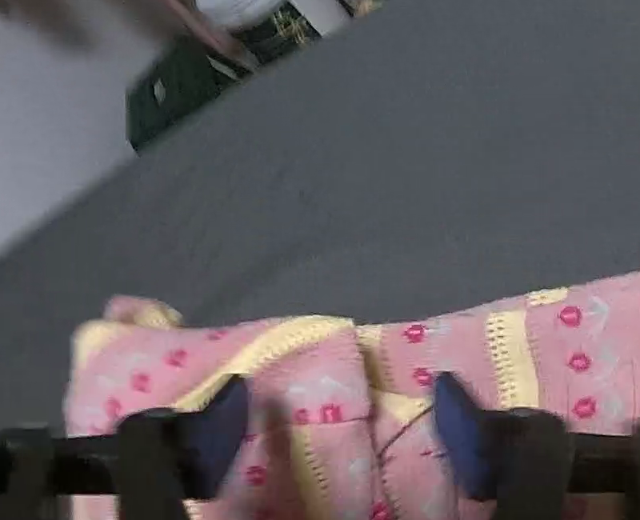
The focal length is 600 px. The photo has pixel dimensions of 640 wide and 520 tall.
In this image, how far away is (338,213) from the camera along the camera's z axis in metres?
0.314

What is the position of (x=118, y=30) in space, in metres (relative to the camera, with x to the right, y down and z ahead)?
(-0.523, -0.589, 1.397)

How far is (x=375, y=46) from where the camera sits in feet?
1.172

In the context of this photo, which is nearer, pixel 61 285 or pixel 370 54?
pixel 370 54

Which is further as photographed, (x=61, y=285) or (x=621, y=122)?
(x=61, y=285)

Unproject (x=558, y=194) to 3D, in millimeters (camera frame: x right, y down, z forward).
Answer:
(102, -28, 242)

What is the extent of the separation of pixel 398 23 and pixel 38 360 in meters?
0.370

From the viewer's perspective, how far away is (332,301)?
0.290 meters

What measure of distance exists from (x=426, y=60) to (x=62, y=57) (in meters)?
1.150

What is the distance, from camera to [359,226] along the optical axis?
30.0cm

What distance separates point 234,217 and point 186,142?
4.40 inches

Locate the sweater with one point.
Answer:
(267,396)

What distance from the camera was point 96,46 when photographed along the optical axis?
1.313 m

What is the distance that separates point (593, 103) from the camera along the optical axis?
24.9 centimetres

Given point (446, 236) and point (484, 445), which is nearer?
point (484, 445)

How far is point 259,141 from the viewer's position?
0.384m

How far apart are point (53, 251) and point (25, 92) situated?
30.57 inches

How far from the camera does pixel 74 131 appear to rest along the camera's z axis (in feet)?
3.896
